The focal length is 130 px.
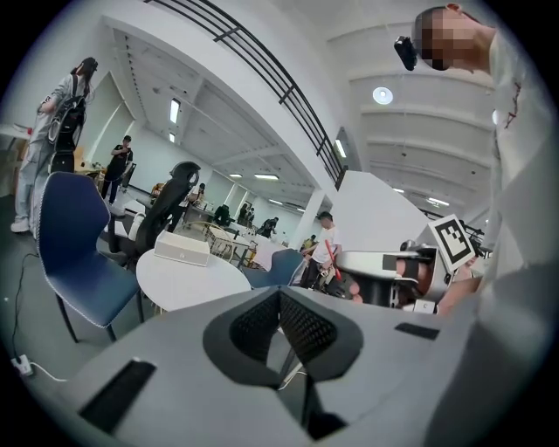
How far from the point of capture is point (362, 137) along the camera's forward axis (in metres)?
4.403

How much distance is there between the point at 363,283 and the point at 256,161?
4442 mm

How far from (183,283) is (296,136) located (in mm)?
2673

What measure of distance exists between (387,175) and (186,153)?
10.346 metres

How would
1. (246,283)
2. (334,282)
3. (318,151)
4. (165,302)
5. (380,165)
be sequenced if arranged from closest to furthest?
1. (165,302)
2. (246,283)
3. (334,282)
4. (318,151)
5. (380,165)

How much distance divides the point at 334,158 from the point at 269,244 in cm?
352.6

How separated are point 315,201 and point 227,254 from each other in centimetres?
248.7

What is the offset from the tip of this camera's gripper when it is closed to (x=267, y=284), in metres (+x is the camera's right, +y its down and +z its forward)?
(-0.115, 0.568, 1.142)

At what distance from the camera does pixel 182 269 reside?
18.46 inches

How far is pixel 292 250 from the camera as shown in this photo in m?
1.538

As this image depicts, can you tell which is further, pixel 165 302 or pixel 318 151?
pixel 318 151

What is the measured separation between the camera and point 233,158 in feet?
13.734

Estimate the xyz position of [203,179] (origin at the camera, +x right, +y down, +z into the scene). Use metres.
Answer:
(-3.284, -1.889, 5.150)

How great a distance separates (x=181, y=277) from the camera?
41.9 cm

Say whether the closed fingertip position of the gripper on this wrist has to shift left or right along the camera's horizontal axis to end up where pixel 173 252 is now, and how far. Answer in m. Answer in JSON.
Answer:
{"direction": "left", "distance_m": 0.467}

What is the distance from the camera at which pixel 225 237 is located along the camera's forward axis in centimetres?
207.8

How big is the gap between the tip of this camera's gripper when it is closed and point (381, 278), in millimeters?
113

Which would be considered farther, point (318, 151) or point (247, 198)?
point (247, 198)

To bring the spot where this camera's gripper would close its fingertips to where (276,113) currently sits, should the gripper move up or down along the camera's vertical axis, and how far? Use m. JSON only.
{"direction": "up", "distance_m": 1.833}

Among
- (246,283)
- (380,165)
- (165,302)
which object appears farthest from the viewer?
(380,165)

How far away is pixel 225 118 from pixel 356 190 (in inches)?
160.66

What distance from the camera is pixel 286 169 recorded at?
379.6 cm

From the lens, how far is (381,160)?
5.243 meters

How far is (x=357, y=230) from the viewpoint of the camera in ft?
11.225

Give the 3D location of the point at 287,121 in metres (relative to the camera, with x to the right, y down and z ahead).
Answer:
(0.164, -1.764, 1.970)

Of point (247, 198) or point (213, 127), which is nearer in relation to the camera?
point (213, 127)

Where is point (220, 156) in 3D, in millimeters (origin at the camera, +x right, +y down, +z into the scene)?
(-2382, -2722, 4850)
